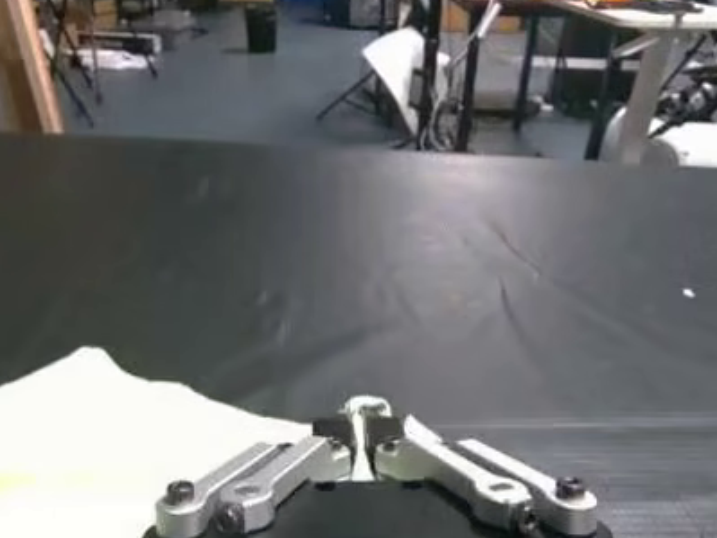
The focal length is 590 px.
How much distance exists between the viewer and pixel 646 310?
334 millimetres

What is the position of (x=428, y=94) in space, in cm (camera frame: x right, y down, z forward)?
(25.1, -63.2, 218.3)

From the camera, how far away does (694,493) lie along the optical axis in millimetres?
229

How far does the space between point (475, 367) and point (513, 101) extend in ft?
11.33

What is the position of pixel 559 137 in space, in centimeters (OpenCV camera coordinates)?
(103.6, -67.6, 313.4)

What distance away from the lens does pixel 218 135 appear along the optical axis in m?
3.02

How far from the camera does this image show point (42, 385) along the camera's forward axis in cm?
25.6

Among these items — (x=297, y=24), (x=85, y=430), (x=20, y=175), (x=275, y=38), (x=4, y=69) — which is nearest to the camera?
(x=85, y=430)

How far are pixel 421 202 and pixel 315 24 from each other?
19.803 ft

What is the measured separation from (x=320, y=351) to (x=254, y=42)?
5005mm

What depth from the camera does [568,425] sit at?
0.26m

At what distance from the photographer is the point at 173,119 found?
10.628ft

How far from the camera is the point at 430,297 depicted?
0.34m

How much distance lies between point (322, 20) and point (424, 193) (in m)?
6.11

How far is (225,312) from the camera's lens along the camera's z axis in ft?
1.04

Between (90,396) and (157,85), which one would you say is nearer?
(90,396)

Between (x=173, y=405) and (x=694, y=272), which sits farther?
(x=694, y=272)

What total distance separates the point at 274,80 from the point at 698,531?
412.9cm

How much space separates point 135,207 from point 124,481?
256 millimetres

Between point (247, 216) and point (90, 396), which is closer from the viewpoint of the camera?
point (90, 396)

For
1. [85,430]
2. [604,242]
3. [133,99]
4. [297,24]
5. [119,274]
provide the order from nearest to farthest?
[85,430], [119,274], [604,242], [133,99], [297,24]

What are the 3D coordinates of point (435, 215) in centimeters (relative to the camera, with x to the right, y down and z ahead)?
(5.4, -3.8, 42.5)

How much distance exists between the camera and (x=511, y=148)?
2.97 m
